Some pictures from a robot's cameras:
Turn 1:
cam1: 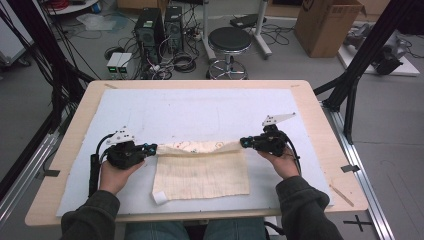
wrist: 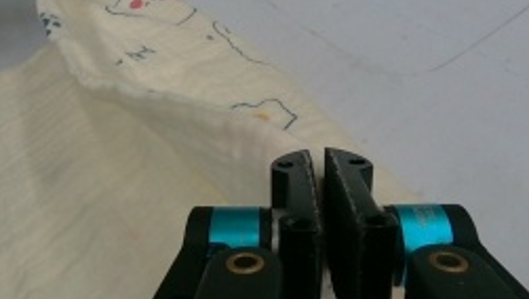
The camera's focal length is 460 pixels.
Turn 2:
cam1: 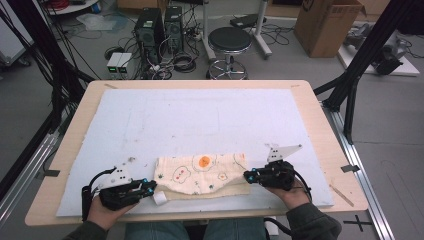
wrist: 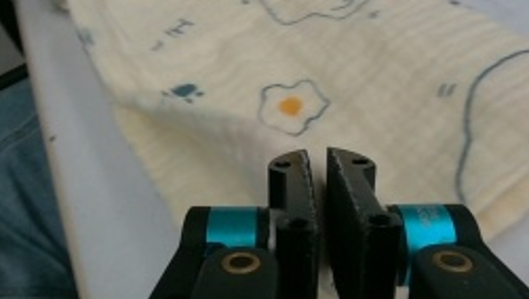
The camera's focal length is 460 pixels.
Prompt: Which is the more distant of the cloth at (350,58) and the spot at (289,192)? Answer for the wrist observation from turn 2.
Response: cloth at (350,58)

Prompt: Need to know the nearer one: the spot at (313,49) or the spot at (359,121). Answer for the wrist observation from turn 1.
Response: spot at (359,121)

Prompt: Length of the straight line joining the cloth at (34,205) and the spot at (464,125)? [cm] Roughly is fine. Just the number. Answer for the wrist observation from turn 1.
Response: 21

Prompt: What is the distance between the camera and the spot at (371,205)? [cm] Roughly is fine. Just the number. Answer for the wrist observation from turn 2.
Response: 8

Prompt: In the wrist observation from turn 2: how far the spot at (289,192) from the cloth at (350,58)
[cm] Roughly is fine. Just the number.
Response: 10

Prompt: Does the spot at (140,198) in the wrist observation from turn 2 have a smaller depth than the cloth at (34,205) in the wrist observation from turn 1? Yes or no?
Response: yes

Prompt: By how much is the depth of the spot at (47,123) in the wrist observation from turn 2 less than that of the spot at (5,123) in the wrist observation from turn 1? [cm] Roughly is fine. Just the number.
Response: 6

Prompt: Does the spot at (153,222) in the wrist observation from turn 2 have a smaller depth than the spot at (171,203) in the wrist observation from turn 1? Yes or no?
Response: yes

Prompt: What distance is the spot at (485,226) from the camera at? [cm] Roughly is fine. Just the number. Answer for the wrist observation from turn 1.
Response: 16

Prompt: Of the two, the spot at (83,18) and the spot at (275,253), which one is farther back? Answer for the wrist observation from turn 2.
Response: spot at (83,18)

